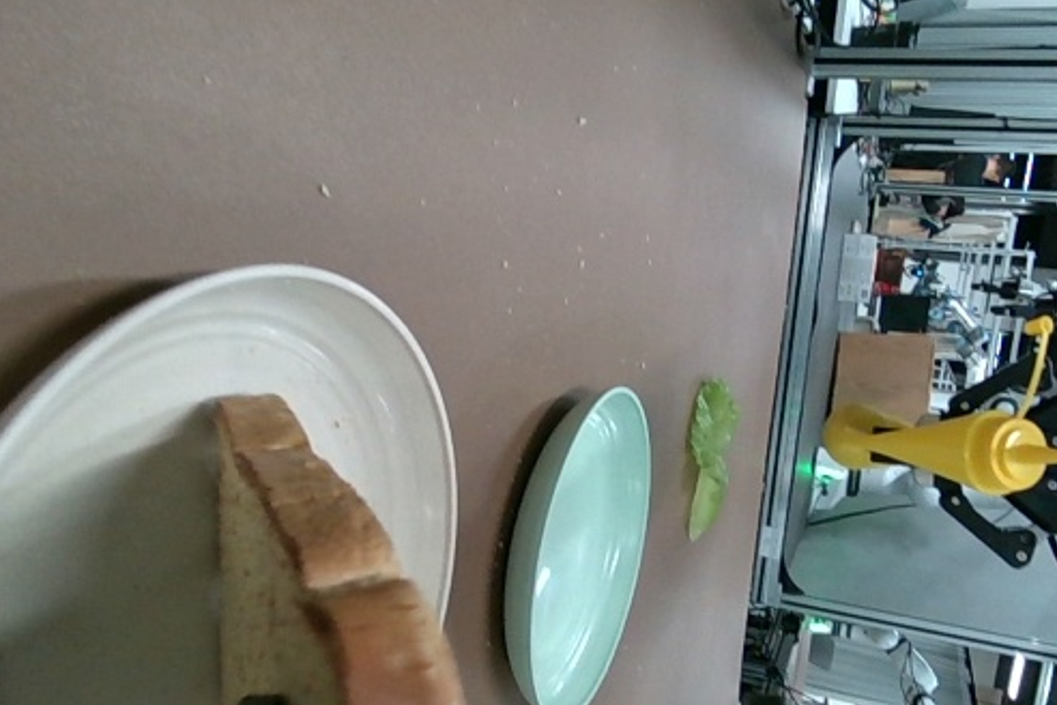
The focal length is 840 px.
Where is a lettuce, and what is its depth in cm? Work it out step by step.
Pixel: (710, 458)
Edges: (693, 540), (720, 379)
Size in pixels = sqrt((720 - 693)**2 + (540 - 379)**2) = 163 px
Actual size ~ 17.3 cm
Depth = focal length * actual size / size in pixels = 840 * 17.3 / 163 = 89.2 cm
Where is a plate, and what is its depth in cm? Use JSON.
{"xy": [338, 340], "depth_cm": 25.1}
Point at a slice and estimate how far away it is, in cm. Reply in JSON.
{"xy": [338, 675], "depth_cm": 12.4}
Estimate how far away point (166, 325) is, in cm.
18.6
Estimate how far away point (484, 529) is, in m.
0.401
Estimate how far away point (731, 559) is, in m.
1.218
